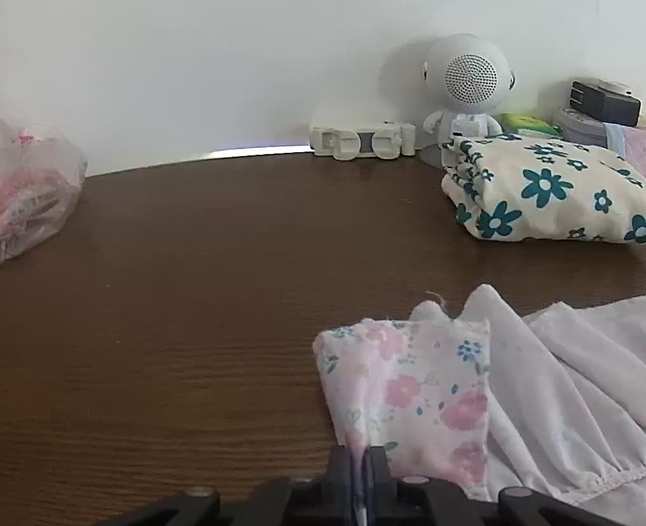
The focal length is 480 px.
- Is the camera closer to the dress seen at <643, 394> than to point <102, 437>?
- yes
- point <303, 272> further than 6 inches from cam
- yes
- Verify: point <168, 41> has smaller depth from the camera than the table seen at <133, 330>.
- no
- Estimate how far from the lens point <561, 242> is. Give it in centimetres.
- roughly 31.4 centimetres
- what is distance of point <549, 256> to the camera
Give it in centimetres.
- roughly 29.9 centimetres
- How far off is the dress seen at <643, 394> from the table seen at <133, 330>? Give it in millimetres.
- roughly 261 millimetres
